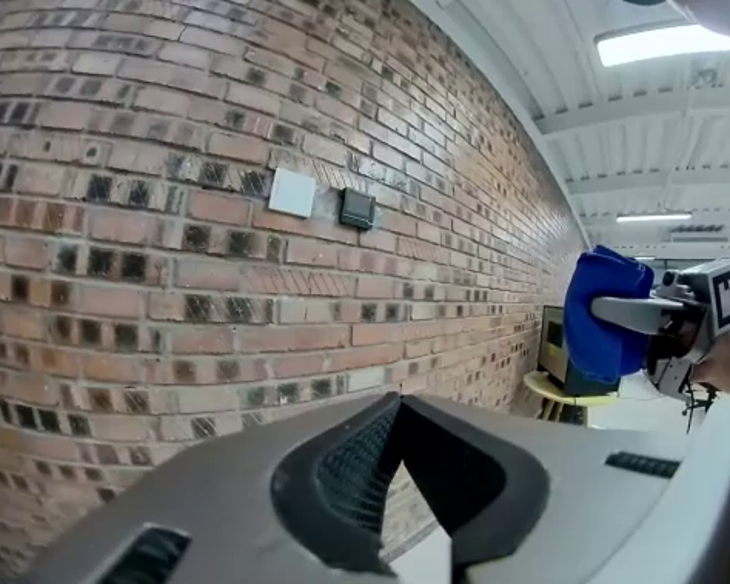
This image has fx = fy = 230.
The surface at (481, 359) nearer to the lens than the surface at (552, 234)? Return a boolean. true
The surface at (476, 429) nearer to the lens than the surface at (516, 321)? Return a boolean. true
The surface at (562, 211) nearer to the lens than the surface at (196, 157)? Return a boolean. false
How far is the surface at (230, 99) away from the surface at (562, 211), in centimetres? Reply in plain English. Best guess: 293.8 cm.
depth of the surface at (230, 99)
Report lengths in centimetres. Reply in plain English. About 36.3 cm.
